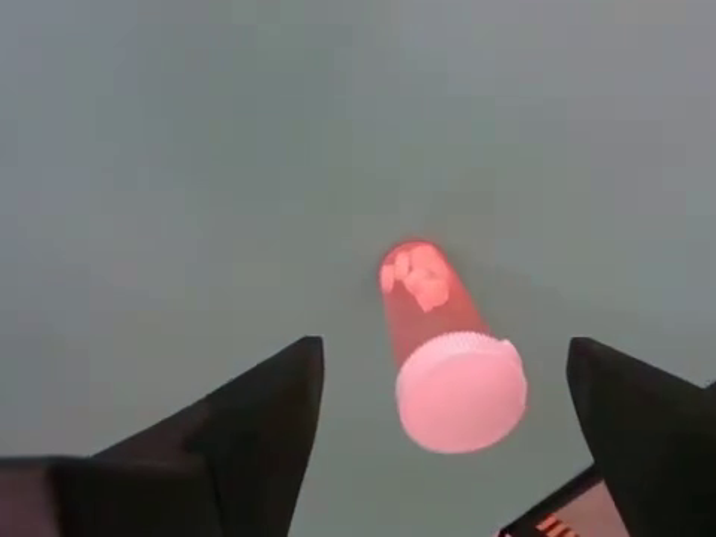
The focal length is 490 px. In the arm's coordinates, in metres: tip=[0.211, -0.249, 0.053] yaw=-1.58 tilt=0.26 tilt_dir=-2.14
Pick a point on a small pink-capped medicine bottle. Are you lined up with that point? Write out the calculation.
Small pink-capped medicine bottle: pixel (448, 366)
Going straight down, the gripper lands at: (448, 357)
Gap right in the image ≈ -0.006 m
Gap up in the image ≈ 0.012 m
Image right, in the arm's axes = (cos(yaw), sin(yaw)) = (cos(-1.58), sin(-1.58)) = (-0.009, -1.000)
Image up, in the arm's axes = (-sin(yaw), cos(yaw)) = (1.000, -0.009)
Move = gap right × image right + gap up × image up = -0.006 × (-0.009, -1.000) + 0.012 × (1.000, -0.009) = (0.012, 0.006) m
Goal = tip + move = (0.211, -0.249) + (0.012, 0.006) = (0.223, -0.243) m
Distance to move = √(0.012² + 0.006²) = 0.013 m
Lined up (within 0.02 m)? 0.013 < 0.02, so yes
